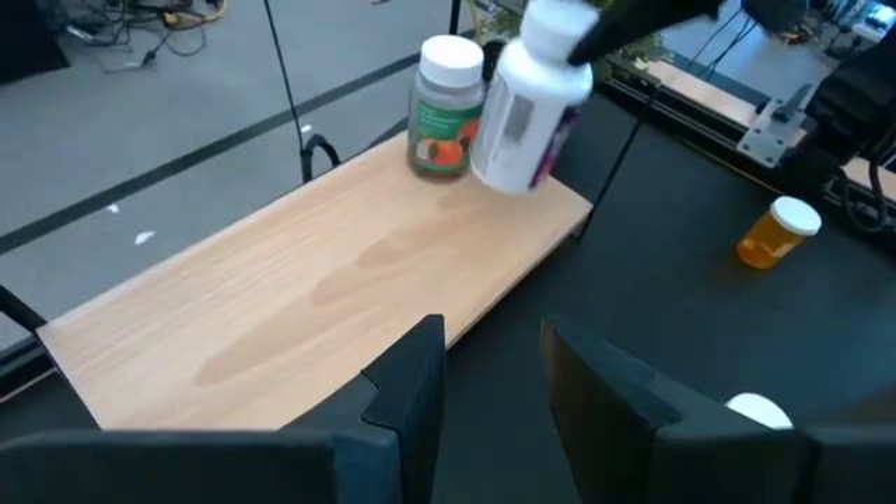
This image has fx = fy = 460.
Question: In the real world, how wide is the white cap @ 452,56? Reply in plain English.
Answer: It measures about 4.8 cm.

